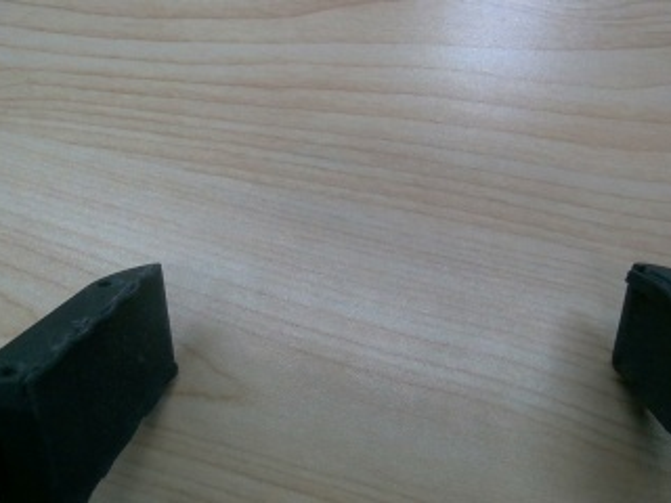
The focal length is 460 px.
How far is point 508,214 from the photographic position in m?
0.109

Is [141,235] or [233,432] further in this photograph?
[141,235]

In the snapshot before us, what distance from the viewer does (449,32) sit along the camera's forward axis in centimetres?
13.9

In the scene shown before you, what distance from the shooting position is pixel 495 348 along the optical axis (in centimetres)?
9.5

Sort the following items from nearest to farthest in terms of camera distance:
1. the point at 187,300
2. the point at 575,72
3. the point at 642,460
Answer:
the point at 642,460, the point at 187,300, the point at 575,72

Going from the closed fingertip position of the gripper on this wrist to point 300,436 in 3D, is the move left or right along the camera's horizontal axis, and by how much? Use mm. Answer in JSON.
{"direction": "left", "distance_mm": 20}

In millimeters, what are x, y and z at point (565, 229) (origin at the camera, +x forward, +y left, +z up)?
(106, -55, 5)

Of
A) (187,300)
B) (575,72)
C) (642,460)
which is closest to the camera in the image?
(642,460)

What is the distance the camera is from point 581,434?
0.086 m

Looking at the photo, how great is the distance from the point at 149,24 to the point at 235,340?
112mm

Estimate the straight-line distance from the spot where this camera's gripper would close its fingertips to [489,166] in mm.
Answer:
39

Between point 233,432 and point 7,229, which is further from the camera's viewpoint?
point 7,229

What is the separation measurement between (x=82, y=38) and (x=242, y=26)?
51 mm

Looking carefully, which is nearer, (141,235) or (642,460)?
(642,460)

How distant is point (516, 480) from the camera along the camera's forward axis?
8.3 cm

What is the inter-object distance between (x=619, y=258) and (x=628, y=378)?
3.0cm

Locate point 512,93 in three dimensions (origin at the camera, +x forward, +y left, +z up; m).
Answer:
(0.126, -0.050, 0.045)

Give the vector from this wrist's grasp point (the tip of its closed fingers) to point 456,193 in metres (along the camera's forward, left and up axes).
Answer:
(0.000, -0.017, 0.021)

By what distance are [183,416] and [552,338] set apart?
3.07 inches

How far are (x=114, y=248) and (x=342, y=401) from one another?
0.215 ft

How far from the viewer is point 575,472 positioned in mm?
83

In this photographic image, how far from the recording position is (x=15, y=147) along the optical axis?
127 millimetres

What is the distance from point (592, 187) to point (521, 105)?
0.031 m

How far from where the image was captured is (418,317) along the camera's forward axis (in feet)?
0.324

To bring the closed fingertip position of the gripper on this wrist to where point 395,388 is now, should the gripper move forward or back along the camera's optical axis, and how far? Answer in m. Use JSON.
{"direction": "back", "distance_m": 0.020}

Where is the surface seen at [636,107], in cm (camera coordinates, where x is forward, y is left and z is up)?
(12.2, -8.3, 4.0)

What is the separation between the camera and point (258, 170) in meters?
0.119
